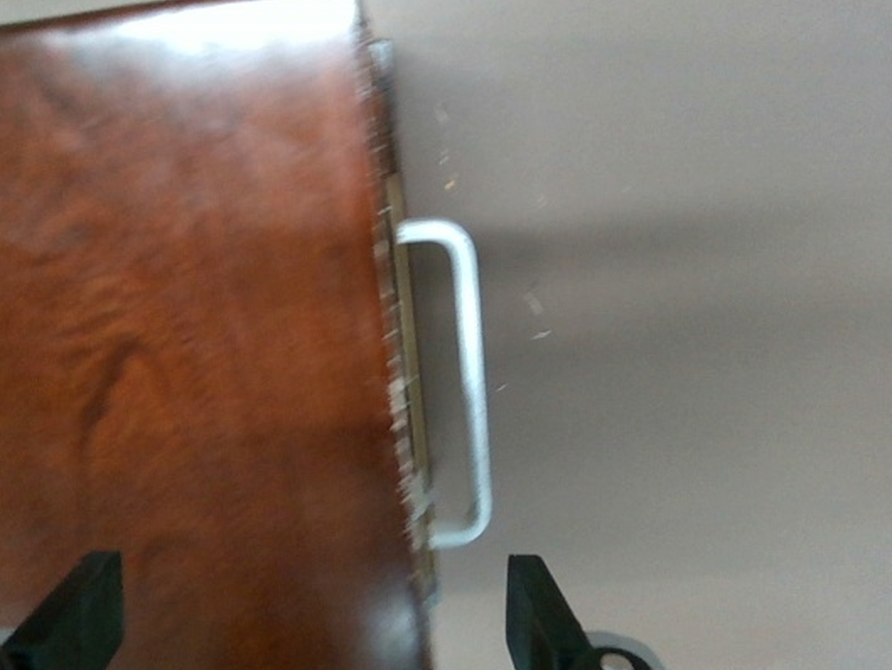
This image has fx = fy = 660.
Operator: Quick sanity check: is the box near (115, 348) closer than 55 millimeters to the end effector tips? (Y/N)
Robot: N
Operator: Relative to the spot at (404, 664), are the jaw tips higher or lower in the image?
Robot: higher
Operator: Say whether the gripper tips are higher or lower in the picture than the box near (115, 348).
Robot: lower
